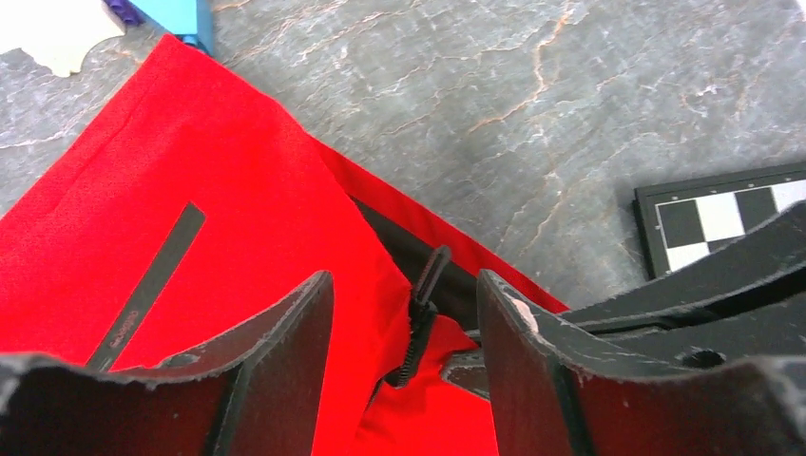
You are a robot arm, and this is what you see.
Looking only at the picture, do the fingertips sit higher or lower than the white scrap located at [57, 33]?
In the picture, the fingertips appear lower than the white scrap located at [57, 33].
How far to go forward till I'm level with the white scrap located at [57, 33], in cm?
20.4 centimetres ahead.
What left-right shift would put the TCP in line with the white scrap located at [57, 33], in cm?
For the white scrap located at [57, 33]: 24.0 centimetres to the left.
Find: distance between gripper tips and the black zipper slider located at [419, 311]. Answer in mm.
It's 12 millimetres.
